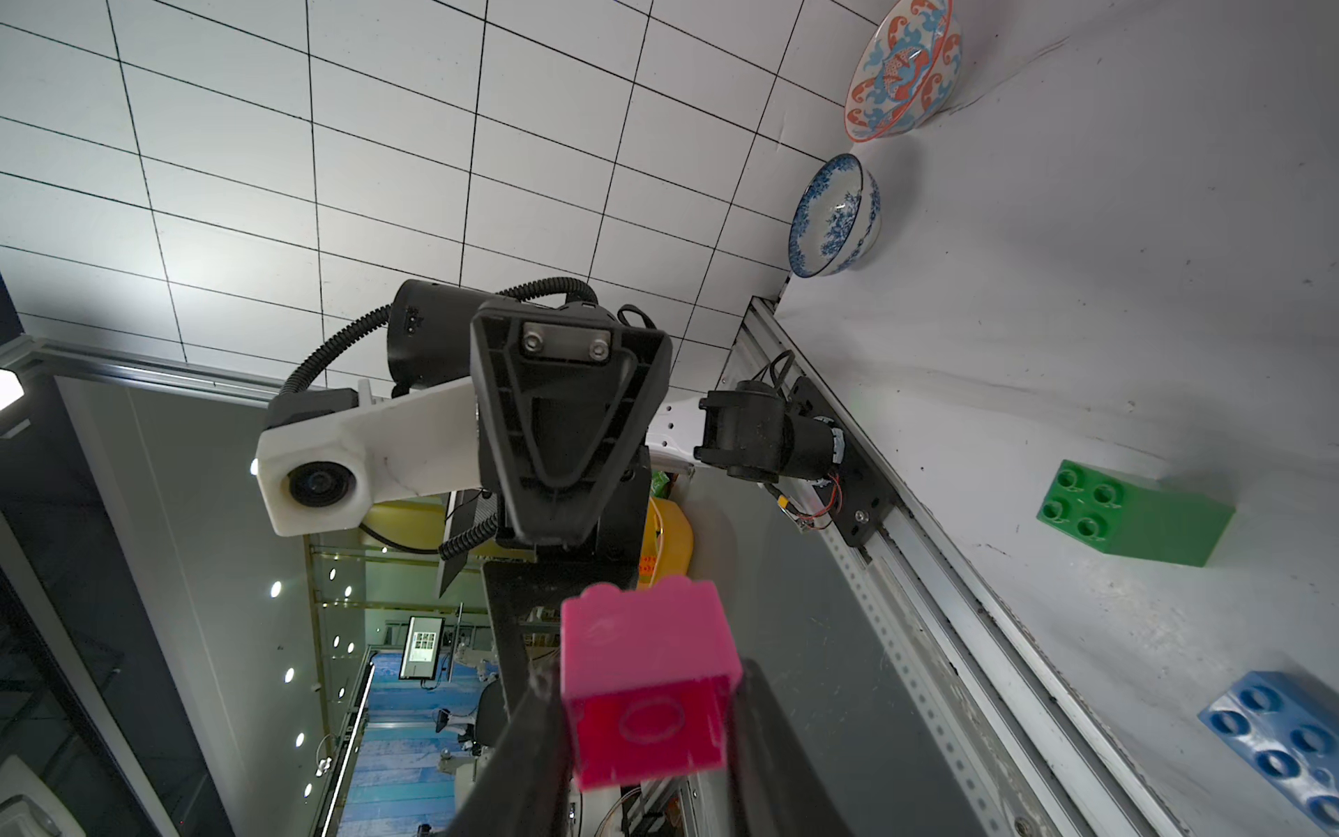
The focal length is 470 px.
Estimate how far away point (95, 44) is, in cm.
49.5
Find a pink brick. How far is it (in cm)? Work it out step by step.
Position in the image: (644, 697)
Endpoints: (562, 690), (741, 667)
Apparent span = sqrt((741 - 562)**2 + (690 - 667)**2) = 180 px
Actual span ~ 3.0 cm
Depth = focal length * actual span / apparent span = 470 * 3.0 / 180 = 7.8 cm
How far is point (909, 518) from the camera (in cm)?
41.0
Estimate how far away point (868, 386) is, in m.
0.473
